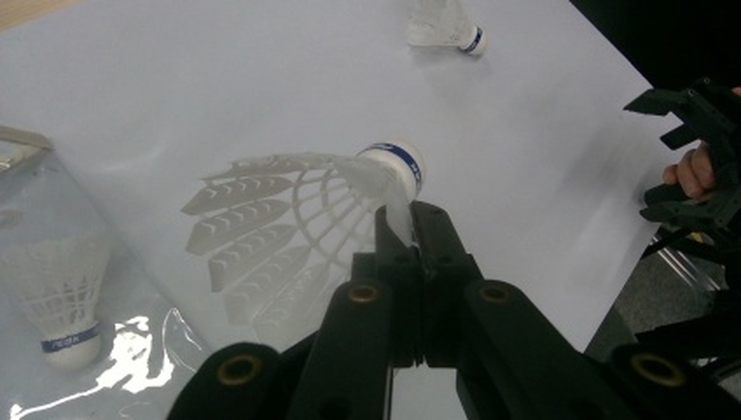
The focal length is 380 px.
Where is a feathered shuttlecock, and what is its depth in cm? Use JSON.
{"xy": [53, 270], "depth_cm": 22.0}
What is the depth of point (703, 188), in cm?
32.6
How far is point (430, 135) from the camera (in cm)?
36.0
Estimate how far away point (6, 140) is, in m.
0.238
